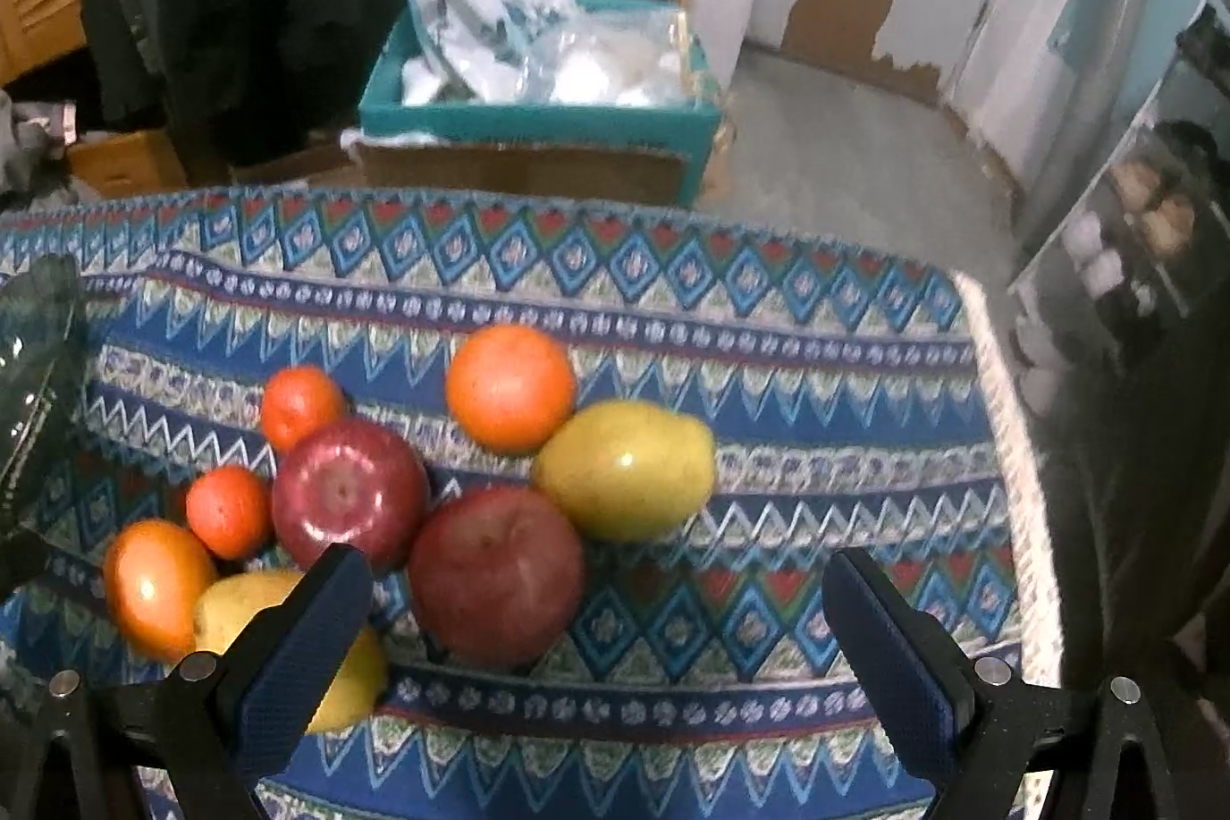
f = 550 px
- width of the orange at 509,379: 5.9 centimeters.
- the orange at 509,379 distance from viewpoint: 24.2 centimeters.
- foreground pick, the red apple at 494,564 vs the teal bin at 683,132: The red apple.
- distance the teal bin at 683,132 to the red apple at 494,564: 43.9 centimeters.
